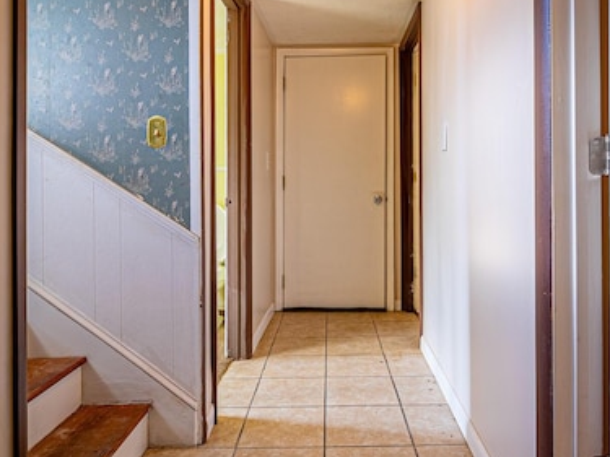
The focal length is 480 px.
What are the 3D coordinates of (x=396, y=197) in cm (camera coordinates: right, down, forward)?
(77, -27, 398)

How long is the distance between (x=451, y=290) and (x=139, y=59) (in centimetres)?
168

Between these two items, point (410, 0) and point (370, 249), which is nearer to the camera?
point (410, 0)

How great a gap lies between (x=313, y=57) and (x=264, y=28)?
1.97ft

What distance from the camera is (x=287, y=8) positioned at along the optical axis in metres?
3.14

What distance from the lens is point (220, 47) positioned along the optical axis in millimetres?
4931

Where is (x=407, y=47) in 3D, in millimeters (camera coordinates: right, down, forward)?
(818, -1437, 3698)

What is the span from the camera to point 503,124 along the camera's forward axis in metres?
1.42

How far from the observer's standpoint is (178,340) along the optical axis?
197 centimetres

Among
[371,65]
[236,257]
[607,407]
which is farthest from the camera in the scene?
[371,65]

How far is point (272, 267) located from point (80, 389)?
6.80ft

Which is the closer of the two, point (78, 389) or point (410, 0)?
point (78, 389)

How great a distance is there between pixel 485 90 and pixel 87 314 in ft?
5.67

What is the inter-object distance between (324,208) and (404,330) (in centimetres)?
120

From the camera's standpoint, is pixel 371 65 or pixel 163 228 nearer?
pixel 163 228

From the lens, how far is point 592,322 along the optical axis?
1075mm

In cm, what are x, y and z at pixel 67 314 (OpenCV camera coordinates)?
(-92, 33, 197)

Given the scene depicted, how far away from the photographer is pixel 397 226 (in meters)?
3.99

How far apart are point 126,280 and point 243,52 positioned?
60.5 inches

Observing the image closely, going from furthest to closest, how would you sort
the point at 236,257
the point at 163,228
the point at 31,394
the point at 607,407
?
the point at 236,257
the point at 163,228
the point at 31,394
the point at 607,407

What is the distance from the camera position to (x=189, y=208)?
6.35 ft

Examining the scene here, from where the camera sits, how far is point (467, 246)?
1.89 m

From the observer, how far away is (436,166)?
252 centimetres
